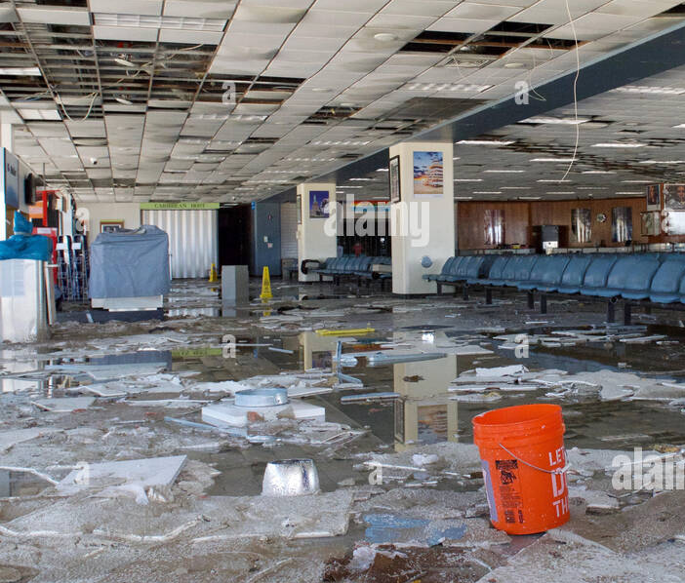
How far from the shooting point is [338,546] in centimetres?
273

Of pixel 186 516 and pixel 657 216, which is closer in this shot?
pixel 186 516

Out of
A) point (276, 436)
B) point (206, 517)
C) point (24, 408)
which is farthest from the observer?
point (24, 408)

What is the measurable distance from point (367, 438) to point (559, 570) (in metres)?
2.07

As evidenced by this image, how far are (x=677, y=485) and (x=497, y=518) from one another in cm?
96

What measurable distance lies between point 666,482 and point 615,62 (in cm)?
908

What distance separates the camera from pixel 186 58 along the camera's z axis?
11.4m

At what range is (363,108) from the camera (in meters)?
15.3

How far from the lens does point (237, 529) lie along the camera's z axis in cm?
292

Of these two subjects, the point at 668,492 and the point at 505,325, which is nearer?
the point at 668,492

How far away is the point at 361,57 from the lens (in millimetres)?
11352

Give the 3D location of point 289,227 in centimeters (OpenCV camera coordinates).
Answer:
(-249, -306, 3869)

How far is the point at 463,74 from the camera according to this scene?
1232 centimetres

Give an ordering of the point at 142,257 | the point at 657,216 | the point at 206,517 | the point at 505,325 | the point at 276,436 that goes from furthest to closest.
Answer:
the point at 657,216, the point at 142,257, the point at 505,325, the point at 276,436, the point at 206,517

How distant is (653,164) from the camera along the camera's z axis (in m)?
24.0

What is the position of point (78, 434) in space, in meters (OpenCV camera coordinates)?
(-1.49, 0.81, 4.69)

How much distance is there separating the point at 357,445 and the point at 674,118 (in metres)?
14.2

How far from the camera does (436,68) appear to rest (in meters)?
11.9

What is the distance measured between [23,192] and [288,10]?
10.2 m

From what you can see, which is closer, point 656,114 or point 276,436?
point 276,436

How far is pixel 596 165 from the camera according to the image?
2410cm

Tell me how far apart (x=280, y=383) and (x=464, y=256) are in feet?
36.6

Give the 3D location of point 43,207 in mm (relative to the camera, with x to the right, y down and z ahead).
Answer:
(-6692, -1909, 18489)
